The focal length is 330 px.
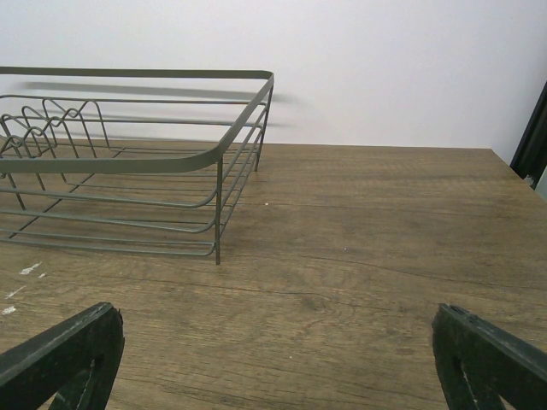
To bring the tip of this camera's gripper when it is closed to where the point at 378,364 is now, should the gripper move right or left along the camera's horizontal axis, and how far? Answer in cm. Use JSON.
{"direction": "right", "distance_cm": 6.6}

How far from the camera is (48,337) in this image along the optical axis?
0.229 ft

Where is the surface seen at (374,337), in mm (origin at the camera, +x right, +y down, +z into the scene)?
(70, 90, 225)

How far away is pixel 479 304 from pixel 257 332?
16.6 centimetres

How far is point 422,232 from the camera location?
1.041 ft

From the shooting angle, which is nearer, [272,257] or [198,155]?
[198,155]

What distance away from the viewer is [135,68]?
467 mm

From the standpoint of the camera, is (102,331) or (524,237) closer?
(102,331)

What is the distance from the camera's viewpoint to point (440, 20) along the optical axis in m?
0.393

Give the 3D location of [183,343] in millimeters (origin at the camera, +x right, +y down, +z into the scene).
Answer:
(-60, 94, 225)

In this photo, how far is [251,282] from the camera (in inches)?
10.66

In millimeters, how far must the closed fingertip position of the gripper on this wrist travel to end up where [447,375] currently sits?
46

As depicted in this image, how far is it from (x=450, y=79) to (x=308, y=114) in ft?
0.618

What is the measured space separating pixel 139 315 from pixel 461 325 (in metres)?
0.225

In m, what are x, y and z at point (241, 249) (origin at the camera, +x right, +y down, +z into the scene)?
(-0.028, 0.041, 0.304)

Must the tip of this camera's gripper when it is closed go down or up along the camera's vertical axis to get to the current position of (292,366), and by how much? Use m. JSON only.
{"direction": "down", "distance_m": 0.068}

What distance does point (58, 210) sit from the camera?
365mm

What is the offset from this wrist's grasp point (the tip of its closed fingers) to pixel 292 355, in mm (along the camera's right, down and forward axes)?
(12, 64, 121)

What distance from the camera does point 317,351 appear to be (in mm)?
218

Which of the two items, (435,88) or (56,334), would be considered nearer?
(56,334)

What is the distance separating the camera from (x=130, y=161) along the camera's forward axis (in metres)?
0.202

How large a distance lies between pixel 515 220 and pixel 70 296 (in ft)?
1.351

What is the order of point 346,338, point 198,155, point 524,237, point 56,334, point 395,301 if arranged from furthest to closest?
point 524,237 > point 395,301 > point 346,338 > point 198,155 > point 56,334

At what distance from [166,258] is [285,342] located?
13.4cm

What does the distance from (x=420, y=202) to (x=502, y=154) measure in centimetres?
21.6

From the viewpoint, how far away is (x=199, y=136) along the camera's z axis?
20.28 inches

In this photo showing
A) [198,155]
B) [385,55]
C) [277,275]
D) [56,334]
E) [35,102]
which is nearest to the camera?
[56,334]
